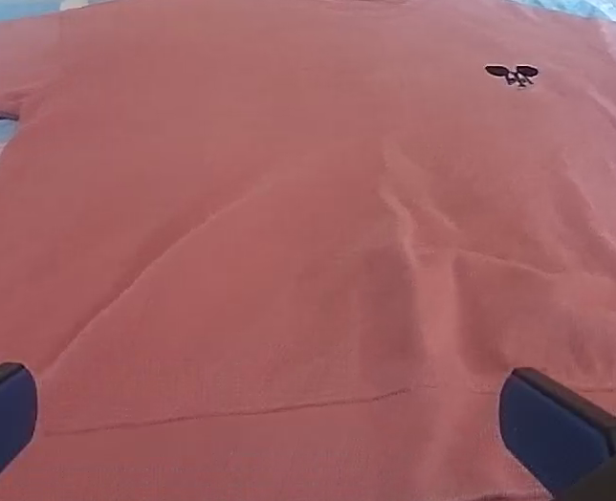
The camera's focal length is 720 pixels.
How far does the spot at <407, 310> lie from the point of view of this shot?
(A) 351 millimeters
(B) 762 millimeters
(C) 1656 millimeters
(A)
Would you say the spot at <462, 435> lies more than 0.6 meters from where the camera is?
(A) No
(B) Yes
(A)
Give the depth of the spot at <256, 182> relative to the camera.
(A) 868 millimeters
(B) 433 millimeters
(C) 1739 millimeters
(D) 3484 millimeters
(B)
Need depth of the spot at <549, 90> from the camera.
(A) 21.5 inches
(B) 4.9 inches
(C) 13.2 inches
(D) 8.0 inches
(A)
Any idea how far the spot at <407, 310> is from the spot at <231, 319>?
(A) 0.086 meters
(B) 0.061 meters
(A)
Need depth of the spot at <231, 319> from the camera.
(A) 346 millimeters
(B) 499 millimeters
(A)
